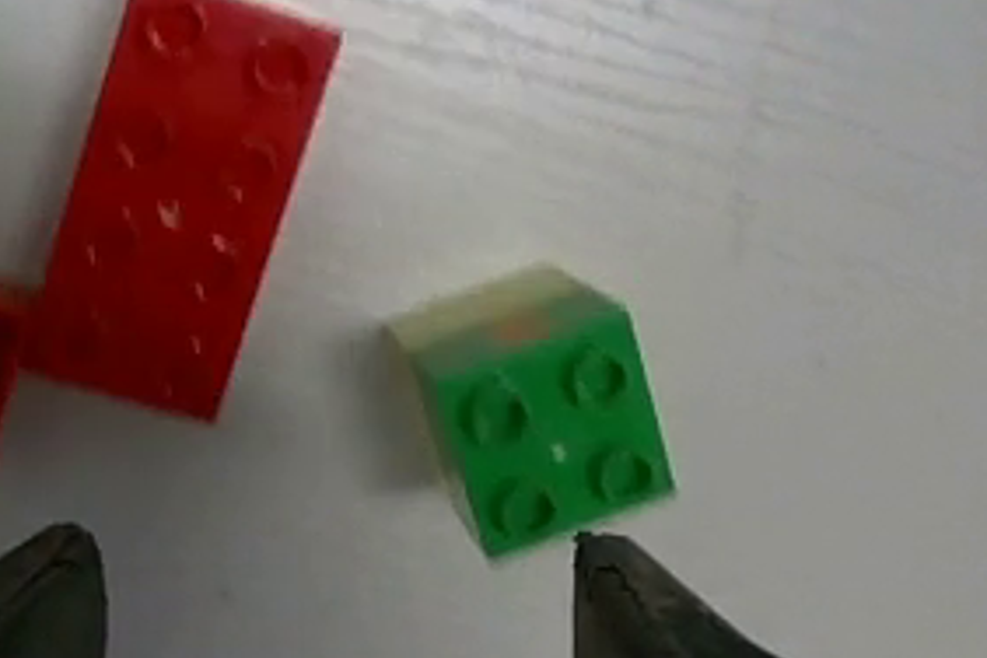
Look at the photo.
the lego near <211, 96> est. width (centimeters): 3
real length of the lego near <211, 96> (centimeters): 6
depth of the lego near <211, 96> (centimeters): 20
